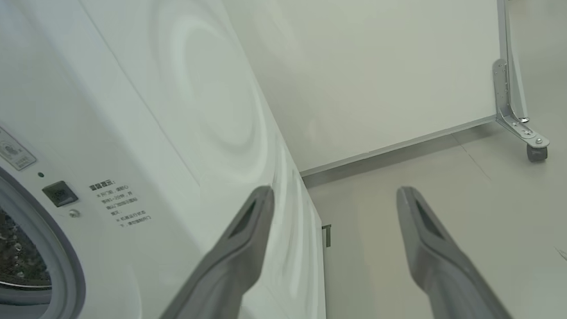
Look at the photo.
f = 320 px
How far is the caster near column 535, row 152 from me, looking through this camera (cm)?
71.1 centimeters.
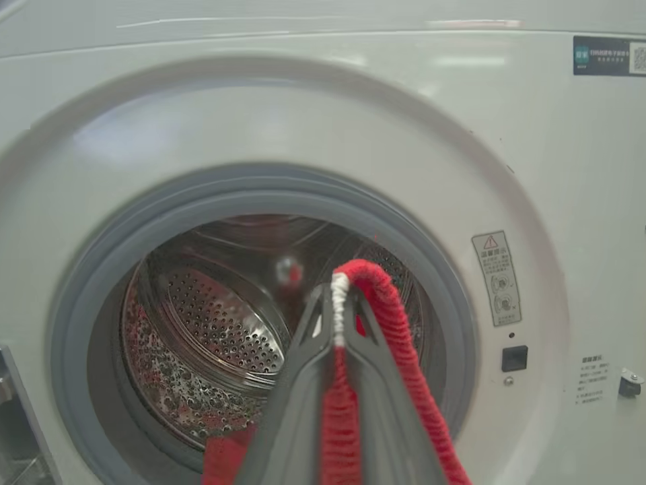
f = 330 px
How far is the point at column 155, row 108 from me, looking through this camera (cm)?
19.3 centimeters.
